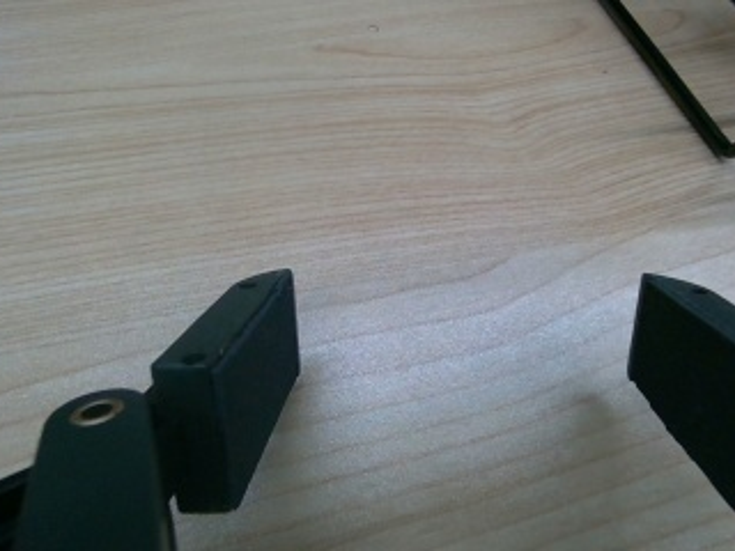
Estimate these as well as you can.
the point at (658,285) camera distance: 83 mm
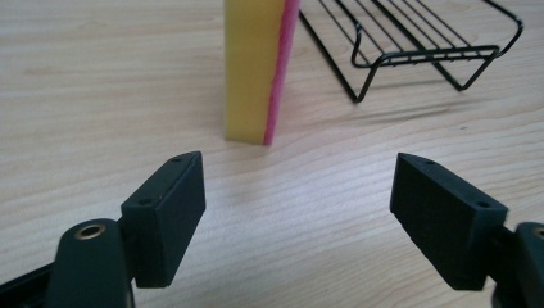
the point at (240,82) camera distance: 146 mm
